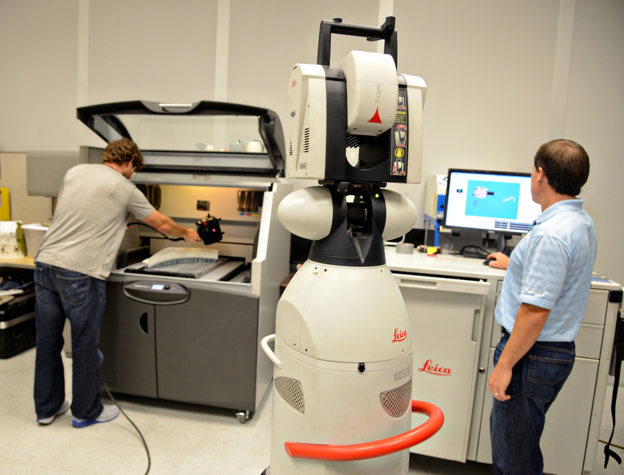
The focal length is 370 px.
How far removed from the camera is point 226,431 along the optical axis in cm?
210

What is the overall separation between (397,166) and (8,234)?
3.25 m

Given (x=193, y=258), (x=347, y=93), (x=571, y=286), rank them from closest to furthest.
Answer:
(x=347, y=93) < (x=571, y=286) < (x=193, y=258)

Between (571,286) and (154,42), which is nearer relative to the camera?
(571,286)

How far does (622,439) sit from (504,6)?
2.80 m

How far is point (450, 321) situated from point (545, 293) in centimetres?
64

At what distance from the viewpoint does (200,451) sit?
75.9 inches

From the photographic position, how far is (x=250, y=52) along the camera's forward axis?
291 centimetres

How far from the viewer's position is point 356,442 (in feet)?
2.71

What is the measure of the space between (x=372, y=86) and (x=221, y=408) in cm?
218

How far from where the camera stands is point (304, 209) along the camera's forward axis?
0.84m

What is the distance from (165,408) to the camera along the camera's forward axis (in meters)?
2.29

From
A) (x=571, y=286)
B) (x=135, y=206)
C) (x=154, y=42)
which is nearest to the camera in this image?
(x=571, y=286)

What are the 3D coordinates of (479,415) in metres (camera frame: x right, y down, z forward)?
(0.81, 0.86, 1.81)

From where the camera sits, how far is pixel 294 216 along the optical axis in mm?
844

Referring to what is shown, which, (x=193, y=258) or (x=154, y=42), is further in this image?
(x=154, y=42)

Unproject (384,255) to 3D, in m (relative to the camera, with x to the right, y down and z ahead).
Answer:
(0.18, 0.04, 0.93)

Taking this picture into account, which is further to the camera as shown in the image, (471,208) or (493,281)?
(471,208)

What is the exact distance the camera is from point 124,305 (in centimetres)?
215

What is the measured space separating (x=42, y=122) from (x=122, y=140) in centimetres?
188

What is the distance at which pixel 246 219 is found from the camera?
2.60 m

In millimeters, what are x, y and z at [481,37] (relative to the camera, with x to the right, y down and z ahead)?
(1165, -1380, 2578)

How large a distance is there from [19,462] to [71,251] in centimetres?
102
